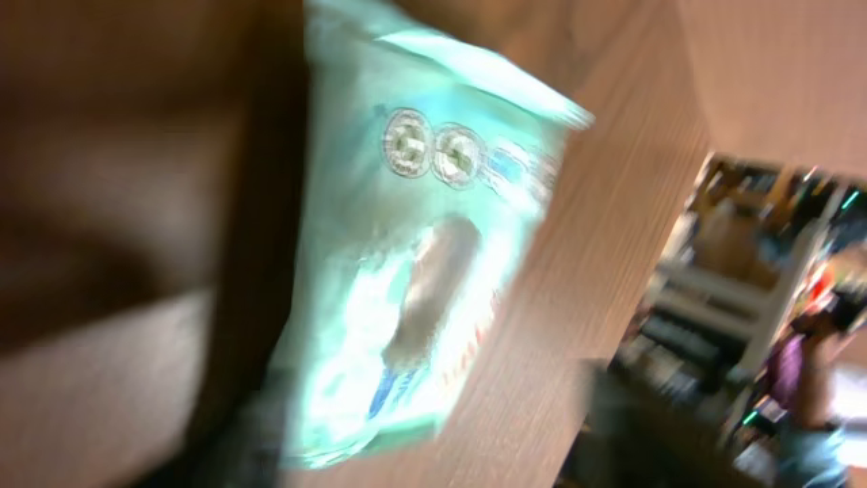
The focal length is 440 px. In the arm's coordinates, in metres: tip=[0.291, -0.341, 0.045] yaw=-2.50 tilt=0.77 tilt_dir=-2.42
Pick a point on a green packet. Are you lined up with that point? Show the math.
Green packet: pixel (440, 128)
Going straight down, the gripper lands at: (300, 308)
Offset right in the image: about 0.029 m
Offset up in the image: about 0.053 m
Image right, in the arm's axes = (cos(yaw), sin(yaw)) = (cos(-2.50), sin(-2.50)) = (-0.801, -0.598)
Image up, in the arm's axes = (-sin(yaw), cos(yaw)) = (0.598, -0.801)
Move = offset right * image right + offset up * image up = 0.029 * (-0.801, -0.598) + 0.053 * (0.598, -0.801) = (0.008, -0.060) m
Goal = tip + move = (0.291, -0.341) + (0.008, -0.060) = (0.299, -0.401) m
Distance to move = sqrt(0.008^2 + (-0.060)^2) = 0.061 m
Lined up (within 0.02 m)? 0.061 >= 0.02, so no
